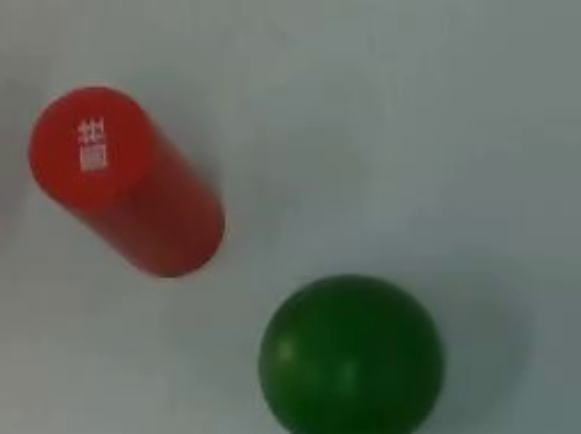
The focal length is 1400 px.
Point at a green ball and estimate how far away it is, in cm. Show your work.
Position in the image: (352, 361)
Edge pixels: (258, 363), (444, 363)
Span in the image = 444 - 258 = 186 px
Actual span: about 4.4 cm
Distance = focal length * actual span / span in the image = 1400 * 4.4 / 186 = 33.1 cm
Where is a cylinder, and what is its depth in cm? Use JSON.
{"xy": [127, 182], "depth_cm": 31.2}
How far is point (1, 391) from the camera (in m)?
0.367
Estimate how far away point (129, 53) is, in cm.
38.5
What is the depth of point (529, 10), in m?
0.375
